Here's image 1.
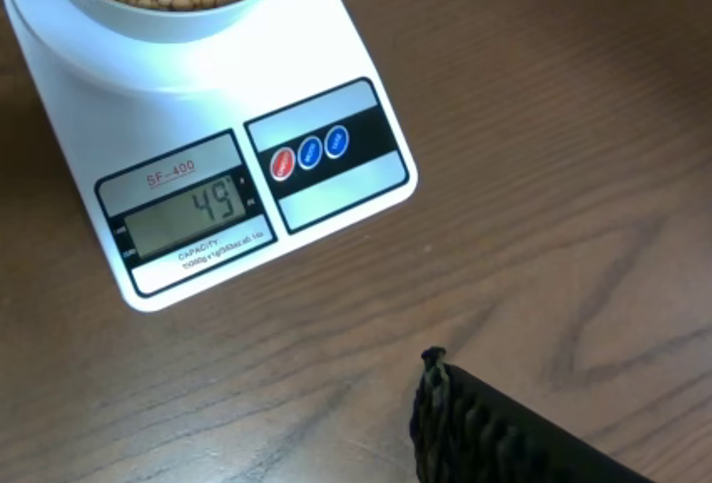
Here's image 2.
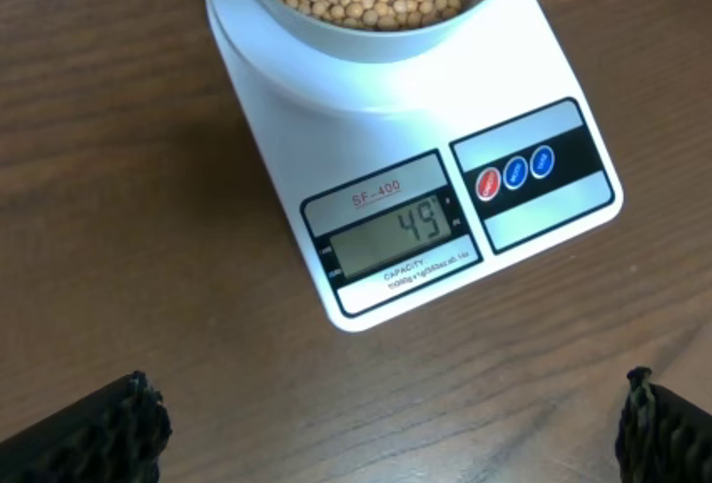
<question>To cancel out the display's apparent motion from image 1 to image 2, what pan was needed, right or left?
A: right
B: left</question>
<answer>A</answer>
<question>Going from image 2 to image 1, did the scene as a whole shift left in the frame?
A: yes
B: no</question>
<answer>A</answer>
